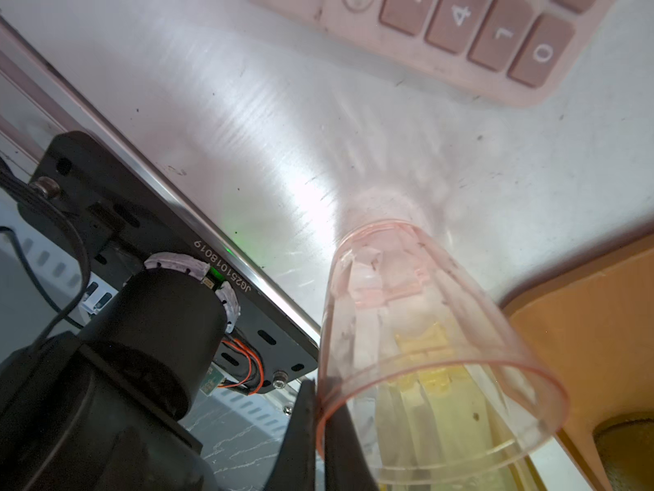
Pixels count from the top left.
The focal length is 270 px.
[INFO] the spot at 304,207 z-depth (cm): 15.0
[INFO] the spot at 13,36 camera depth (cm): 11.6
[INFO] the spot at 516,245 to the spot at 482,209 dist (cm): 3.0
